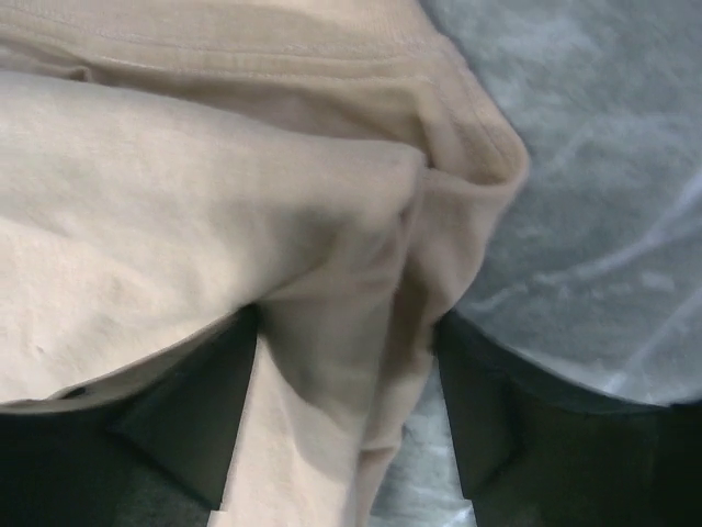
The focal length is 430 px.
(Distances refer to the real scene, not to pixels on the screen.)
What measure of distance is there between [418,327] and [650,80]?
9.2 cm

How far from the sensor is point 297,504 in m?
0.193

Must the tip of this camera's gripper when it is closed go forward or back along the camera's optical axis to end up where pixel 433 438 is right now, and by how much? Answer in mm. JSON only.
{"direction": "forward", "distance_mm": 27}

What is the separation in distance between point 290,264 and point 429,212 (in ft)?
0.145

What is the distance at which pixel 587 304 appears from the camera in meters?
0.134

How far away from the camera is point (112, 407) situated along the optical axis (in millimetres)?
64

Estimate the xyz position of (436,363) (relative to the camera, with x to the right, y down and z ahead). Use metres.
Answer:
(0.028, 0.037, 0.157)

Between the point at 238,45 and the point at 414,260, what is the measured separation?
0.081 m

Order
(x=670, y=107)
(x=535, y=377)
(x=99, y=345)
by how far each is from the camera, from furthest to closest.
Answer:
(x=99, y=345) → (x=670, y=107) → (x=535, y=377)

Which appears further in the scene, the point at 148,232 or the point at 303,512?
the point at 303,512

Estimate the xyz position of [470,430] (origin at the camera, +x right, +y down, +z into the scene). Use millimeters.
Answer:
(25, 39, 99)

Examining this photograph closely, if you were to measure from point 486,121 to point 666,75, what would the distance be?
0.140 ft

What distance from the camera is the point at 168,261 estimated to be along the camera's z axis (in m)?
0.144

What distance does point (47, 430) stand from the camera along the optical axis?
50mm

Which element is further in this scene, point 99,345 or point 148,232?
point 99,345

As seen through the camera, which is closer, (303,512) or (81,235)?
(81,235)

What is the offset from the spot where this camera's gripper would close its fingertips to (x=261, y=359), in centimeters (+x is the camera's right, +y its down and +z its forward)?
(-3.1, 1.8, 1.2)

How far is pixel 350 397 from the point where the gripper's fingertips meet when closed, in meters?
0.029

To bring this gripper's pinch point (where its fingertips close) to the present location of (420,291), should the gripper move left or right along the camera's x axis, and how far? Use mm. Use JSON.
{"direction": "right", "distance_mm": 24}

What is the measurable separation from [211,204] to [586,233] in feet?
0.363

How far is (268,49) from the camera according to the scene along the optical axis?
0.122m

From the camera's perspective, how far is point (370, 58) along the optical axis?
4.51 inches

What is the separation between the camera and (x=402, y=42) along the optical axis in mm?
112

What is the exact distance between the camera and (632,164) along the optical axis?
113mm

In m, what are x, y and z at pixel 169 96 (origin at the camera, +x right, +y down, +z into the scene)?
(-0.060, -0.052, 0.136)

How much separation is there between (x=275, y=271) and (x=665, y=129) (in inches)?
4.42

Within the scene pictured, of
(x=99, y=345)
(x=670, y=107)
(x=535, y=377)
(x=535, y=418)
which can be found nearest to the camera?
(x=535, y=418)
